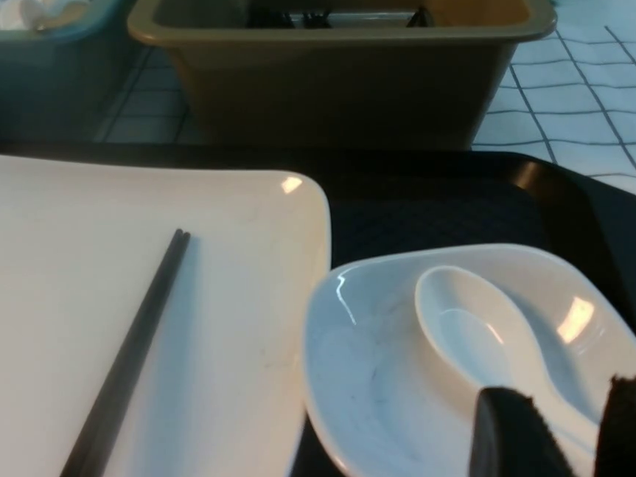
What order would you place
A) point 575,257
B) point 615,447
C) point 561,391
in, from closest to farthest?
point 615,447 → point 561,391 → point 575,257

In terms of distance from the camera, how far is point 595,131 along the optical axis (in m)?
0.456

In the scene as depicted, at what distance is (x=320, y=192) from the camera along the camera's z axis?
1.226 feet

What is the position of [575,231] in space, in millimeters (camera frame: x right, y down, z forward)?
(132, -3, 344)

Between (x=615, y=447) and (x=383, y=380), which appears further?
(x=383, y=380)

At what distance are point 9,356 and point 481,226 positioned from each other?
24.6cm

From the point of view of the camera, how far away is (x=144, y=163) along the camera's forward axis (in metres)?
0.414

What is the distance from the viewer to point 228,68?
370mm

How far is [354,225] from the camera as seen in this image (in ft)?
1.219

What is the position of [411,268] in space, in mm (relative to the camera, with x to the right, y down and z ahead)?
(42, 14, 303)

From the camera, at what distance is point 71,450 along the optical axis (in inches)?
10.39

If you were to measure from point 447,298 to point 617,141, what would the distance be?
22.7cm

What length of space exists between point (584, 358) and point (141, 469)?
0.180m

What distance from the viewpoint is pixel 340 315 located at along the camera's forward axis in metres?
0.292

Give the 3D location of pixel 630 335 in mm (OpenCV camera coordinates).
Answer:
(121, 37, 258)

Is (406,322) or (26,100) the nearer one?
(406,322)

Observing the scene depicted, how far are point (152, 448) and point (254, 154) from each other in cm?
20.6

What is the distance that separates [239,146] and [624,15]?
0.396 metres

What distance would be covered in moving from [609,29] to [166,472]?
52.8 centimetres

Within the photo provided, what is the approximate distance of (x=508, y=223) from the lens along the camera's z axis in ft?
1.210

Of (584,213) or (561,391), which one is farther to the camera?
(584,213)

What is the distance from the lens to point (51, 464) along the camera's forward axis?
25.9 cm

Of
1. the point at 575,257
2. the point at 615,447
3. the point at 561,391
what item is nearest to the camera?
the point at 615,447
